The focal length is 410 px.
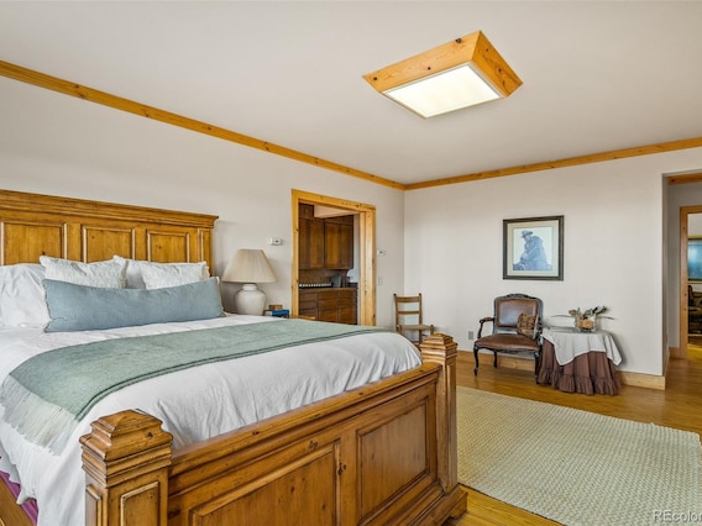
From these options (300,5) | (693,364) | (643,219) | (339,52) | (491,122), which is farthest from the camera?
(693,364)

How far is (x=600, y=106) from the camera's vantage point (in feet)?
11.1

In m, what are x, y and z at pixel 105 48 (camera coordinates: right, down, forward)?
(-1.48, -1.29, 2.42)

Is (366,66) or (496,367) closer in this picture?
(366,66)

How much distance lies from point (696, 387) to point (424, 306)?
3.13 metres

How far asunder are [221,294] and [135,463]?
2950 mm

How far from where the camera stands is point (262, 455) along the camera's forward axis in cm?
122

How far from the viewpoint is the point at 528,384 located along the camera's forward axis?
4.54 meters

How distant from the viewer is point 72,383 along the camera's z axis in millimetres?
1238

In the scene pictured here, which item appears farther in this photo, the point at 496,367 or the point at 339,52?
the point at 496,367

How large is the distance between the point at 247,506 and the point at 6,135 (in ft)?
9.27

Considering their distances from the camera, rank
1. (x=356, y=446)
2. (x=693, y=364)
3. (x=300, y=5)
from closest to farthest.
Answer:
1. (x=356, y=446)
2. (x=300, y=5)
3. (x=693, y=364)

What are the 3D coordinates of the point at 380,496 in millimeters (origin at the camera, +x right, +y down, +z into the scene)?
(118, 970, 1698)

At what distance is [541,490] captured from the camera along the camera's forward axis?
7.77 ft

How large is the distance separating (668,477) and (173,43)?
3911 millimetres

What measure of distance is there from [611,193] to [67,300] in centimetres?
521

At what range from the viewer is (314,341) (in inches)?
70.9

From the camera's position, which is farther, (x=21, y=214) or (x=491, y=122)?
(x=491, y=122)

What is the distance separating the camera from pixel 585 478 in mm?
2497

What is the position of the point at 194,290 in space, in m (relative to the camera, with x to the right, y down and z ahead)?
(-1.06, 0.19, 2.74)

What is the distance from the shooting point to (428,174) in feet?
18.6

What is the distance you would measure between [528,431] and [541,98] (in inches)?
101

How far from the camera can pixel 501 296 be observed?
537cm
